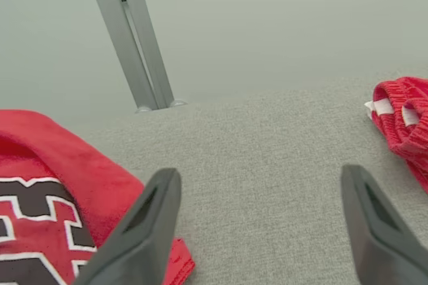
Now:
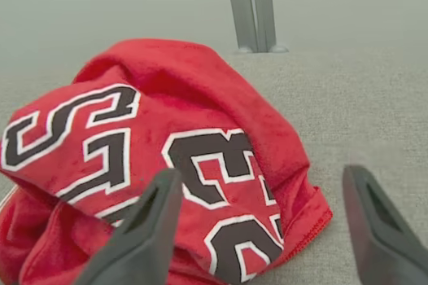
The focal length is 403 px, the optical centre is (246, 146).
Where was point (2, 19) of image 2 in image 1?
out of view
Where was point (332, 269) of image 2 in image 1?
out of view
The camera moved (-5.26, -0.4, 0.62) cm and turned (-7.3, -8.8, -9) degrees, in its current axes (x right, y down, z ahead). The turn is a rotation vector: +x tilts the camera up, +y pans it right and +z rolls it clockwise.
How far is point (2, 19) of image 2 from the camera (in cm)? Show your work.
Match in image 1: out of view, so can't triangulate
Estimated depth ≈ 82.3 cm
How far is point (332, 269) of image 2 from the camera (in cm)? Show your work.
Match in image 1: out of view, so can't triangulate
Estimated depth ≈ 22.8 cm
